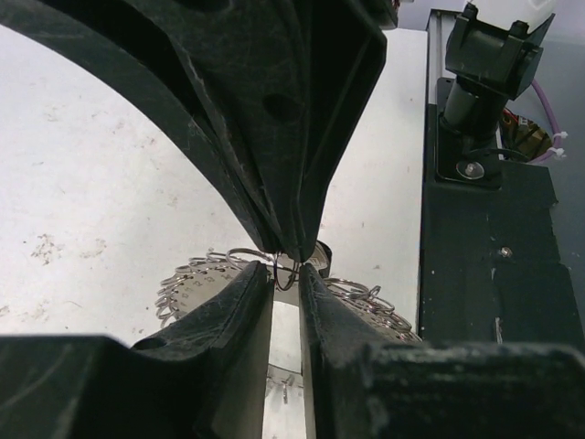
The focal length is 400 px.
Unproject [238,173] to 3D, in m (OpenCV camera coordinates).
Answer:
(-0.014, -0.012, 0.103)

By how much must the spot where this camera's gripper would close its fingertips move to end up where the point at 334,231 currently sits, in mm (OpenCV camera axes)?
(45, -7, 241)

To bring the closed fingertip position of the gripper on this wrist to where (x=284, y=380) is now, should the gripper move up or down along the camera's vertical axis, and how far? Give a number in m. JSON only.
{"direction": "down", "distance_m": 0.105}

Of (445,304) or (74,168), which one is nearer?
(445,304)

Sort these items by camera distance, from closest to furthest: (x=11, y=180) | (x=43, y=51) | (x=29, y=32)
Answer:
(x=29, y=32) → (x=11, y=180) → (x=43, y=51)

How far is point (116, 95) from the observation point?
529mm

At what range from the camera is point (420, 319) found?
33.5 centimetres

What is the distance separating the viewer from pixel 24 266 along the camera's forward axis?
36.4 centimetres

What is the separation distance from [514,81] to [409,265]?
0.205m

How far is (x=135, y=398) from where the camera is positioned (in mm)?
42

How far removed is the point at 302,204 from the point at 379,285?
0.255m

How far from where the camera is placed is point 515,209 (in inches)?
16.07

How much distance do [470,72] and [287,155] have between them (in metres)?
0.373

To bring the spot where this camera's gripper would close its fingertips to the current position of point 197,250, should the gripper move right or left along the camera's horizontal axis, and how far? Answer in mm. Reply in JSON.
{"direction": "left", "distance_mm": 86}

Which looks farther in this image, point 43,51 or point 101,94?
point 43,51

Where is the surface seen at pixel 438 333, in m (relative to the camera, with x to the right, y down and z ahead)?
(0.122, 0.095, 0.326)

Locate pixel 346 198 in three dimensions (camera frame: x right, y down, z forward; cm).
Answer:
(5.8, -2.3, 41.8)

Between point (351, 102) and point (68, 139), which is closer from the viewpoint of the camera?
point (351, 102)

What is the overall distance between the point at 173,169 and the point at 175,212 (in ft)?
0.206

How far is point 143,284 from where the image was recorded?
354 mm

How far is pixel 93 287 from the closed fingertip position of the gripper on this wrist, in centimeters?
26.9

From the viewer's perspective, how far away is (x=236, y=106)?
8.2 cm

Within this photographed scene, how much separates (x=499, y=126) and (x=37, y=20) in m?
0.529

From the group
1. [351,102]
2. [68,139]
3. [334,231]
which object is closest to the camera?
[351,102]

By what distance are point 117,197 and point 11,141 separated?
0.573 ft

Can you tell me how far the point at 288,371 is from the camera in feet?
0.990

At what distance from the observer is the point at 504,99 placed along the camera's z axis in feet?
1.381
